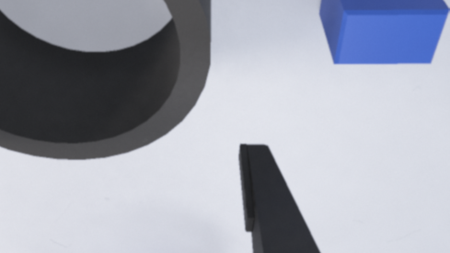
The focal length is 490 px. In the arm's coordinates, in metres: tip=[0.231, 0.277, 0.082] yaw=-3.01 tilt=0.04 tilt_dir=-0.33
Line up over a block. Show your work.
Block: pixel (381, 13)
Where the gripper would land: (111, 138)
Gap right in the image ≈ 0.081 m
Gap up in the image ≈ 0.039 m
Image right, in the arm's axes = (cos(yaw), sin(yaw)) = (cos(-3.01), sin(-3.01)) = (-0.991, -0.131)
Image up, in the arm's axes = (-sin(yaw), cos(yaw)) = (0.131, -0.991)
Move = gap right · image right + gap up · image up = 0.081 · (-0.991, -0.131) + 0.039 · (0.131, -0.991) = (-0.075, -0.049) m
Goal = tip + move = (0.231, 0.277) + (-0.075, -0.049) = (0.156, 0.228) m
Length of the move = √((-0.075)² + (-0.049)²) = 0.090 m
Lined up before moving (within 0.02 m)? 0.090 ≥ 0.02, so no
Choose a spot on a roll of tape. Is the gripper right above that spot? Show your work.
Roll of tape: pixel (40, 75)
Where the gripper would land: (111, 138)
Gap right in the image ≈ -0.031 m
Gap up in the image ≈ 0.000 m
Image right, in the arm's axes = (cos(yaw), sin(yaw)) = (cos(-3.01), sin(-3.01)) = (-0.991, -0.131)
Image up, in the arm's axes = (-sin(yaw), cos(yaw)) = (0.131, -0.991)
Move = gap right · image right + gap up · image up = -0.031 · (-0.991, -0.131) + 0.000 · (0.131, -0.991) = (0.031, 0.004) m
Goal = tip + move = (0.231, 0.277) + (0.031, 0.004) = (0.262, 0.281) m
Length of the move = √(0.031² + 0.004²) = 0.031 m
Lined up (within 0.02 m)? 0.031 ≥ 0.02, so no
